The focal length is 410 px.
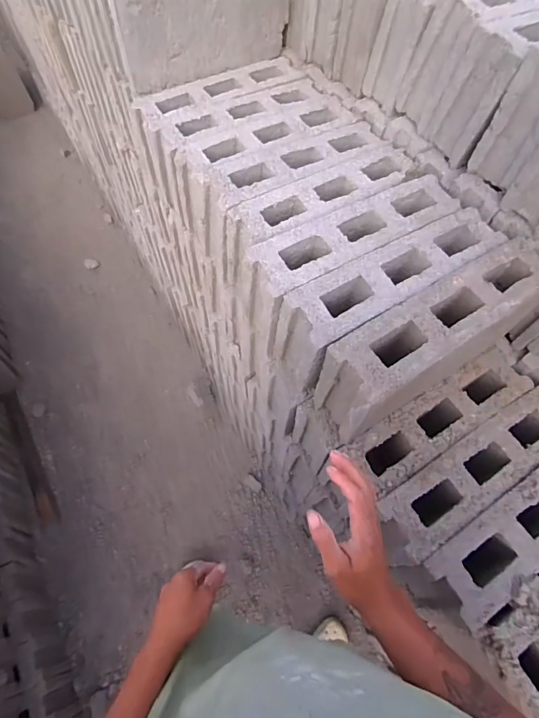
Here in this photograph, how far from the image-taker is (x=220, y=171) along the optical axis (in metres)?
0.691

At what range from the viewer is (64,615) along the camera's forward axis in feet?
4.258

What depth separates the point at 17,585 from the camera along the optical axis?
1.153 meters

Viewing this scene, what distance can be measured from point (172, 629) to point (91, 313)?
5.104ft

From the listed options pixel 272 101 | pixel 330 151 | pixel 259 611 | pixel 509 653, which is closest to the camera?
pixel 509 653

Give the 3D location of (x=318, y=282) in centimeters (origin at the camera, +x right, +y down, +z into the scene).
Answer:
(7.3, -11.6, 60.1)

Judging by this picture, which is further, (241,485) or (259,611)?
(241,485)

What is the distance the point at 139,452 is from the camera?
60.63 inches

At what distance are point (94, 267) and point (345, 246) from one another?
1.588m

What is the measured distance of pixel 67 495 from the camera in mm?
1424

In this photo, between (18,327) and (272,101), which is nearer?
(272,101)

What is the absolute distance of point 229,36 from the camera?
2.724 ft

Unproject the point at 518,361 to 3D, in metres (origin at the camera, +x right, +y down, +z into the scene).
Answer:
(0.482, 0.001, 0.792)

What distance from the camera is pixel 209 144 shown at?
74.9 cm

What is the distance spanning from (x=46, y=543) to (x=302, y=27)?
1.628 m

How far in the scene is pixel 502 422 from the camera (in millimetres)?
726

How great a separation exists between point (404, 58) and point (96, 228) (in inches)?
67.16

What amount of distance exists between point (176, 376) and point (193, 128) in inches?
41.39

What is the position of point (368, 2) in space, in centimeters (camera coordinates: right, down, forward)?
(18.4, -66.8, 70.5)

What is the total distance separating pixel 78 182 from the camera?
7.193 ft

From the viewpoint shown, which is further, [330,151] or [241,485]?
[241,485]

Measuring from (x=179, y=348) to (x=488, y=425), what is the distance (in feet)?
4.211

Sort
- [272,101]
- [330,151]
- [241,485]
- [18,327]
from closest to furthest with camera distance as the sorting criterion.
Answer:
1. [330,151]
2. [272,101]
3. [241,485]
4. [18,327]
